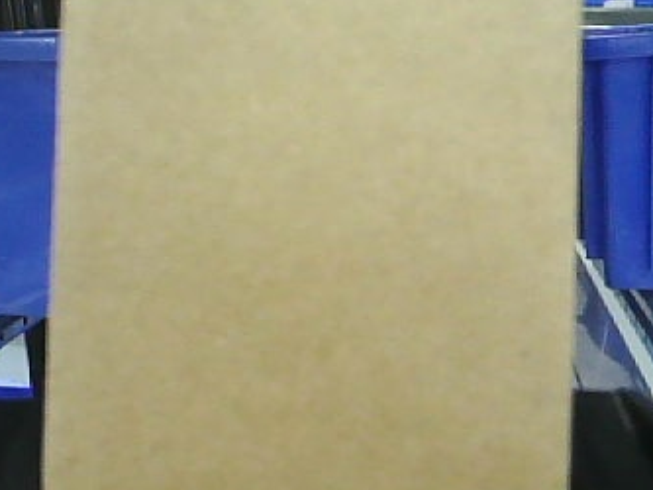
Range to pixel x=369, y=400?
8.7cm, roughly.
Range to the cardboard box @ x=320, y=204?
8.5cm, roughly.
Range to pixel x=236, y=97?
8.4cm, roughly.
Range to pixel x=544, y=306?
8.6cm, roughly.
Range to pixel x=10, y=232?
56.7cm, roughly.
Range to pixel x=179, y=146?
8.4cm, roughly.
